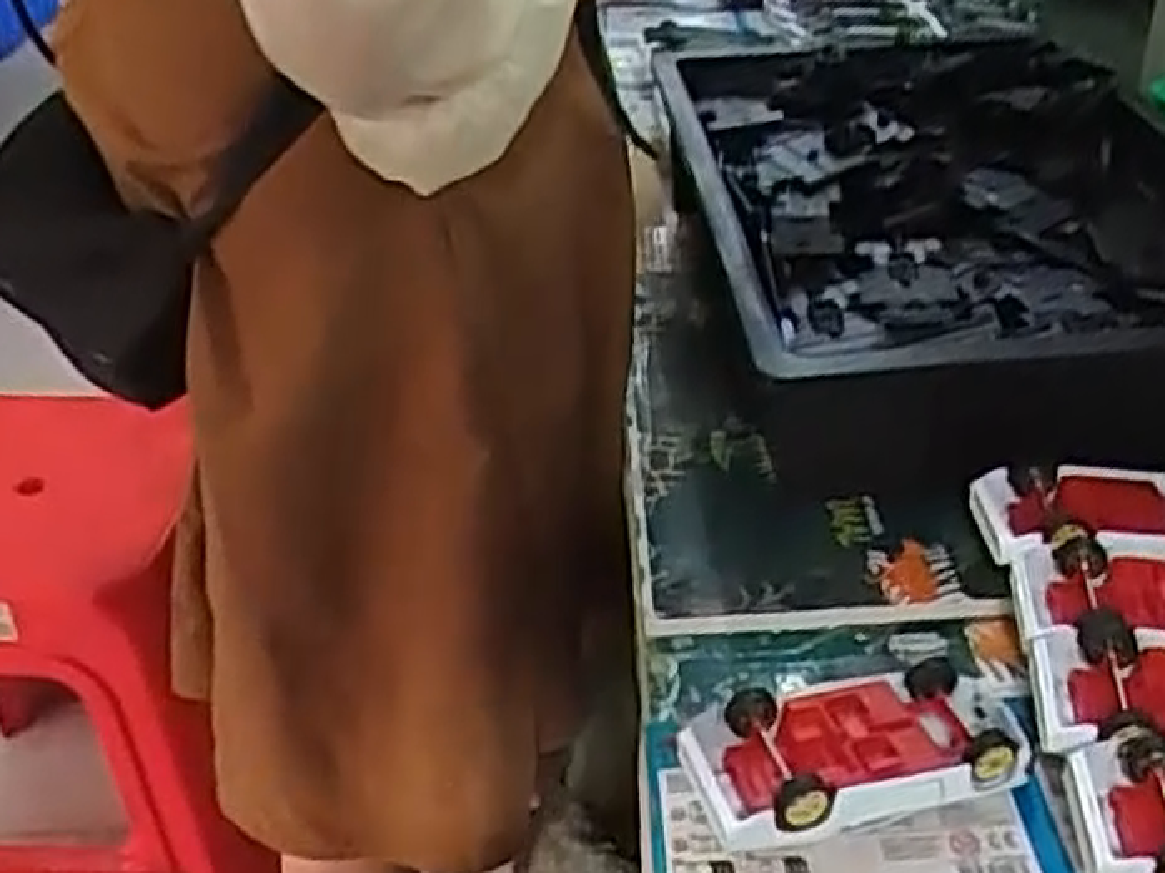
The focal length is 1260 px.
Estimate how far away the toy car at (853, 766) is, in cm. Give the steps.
Endpoints: (694, 789), (1005, 705)
Real size ≈ 12.2 cm
Size in the image = √((1005 - 694)² + (789 - 705)²) = 322 px
Distance from the camera = focal length × real size / size in the image = 1260 × 12.2 / 322 = 47.7 cm
